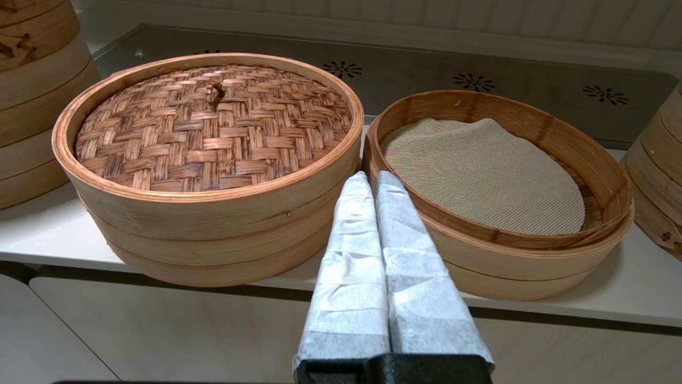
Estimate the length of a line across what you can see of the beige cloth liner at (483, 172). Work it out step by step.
Actual size ≈ 22.7 cm
Edge pixels: (402, 127), (580, 226)
Apparent size = √((580 - 402)² + (226 - 127)²) = 204 px
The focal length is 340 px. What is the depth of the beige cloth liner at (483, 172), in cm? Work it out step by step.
Depth = focal length × actual size / apparent size = 340 × 22.7 / 204 = 37.8 cm
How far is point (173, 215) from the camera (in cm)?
23.7
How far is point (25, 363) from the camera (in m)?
0.510
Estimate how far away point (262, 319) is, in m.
0.366
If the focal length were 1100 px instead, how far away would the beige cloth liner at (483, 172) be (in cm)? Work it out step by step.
Depth = focal length × actual size / apparent size = 1100 × 22.7 / 204 = 122.4 cm
